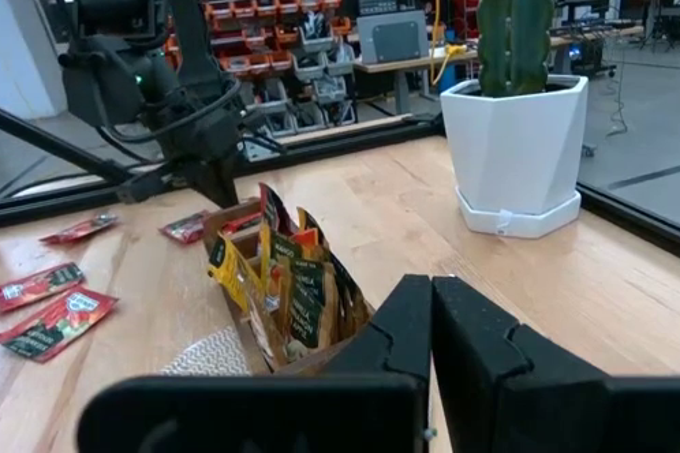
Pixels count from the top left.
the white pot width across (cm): 12.3
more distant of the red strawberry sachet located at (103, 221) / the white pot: red strawberry sachet
